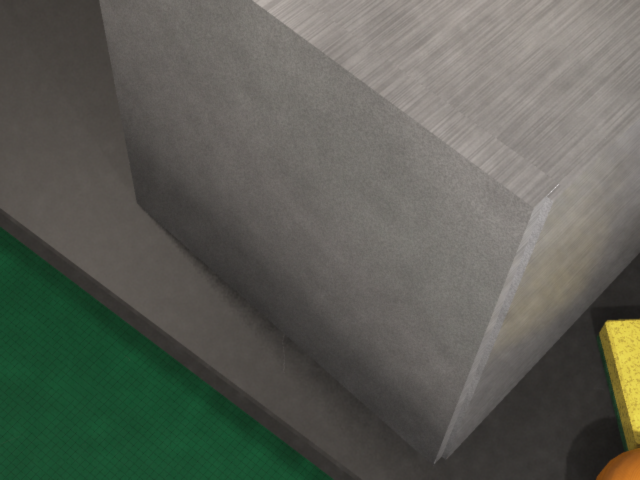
<question>How far is the point at [527, 97] from me, looking through this camera? Round it.</question>
<answer>Close to 0.43 m.</answer>
<question>What's farther from the viewpoint: the point at [334, 366] or the point at [465, 93]?</question>
<answer>The point at [334, 366] is farther.</answer>
<question>What's the 3D distance the point at [334, 366] to the point at [465, 93]? Round it.</question>
<answer>Roughly 0.27 m.</answer>
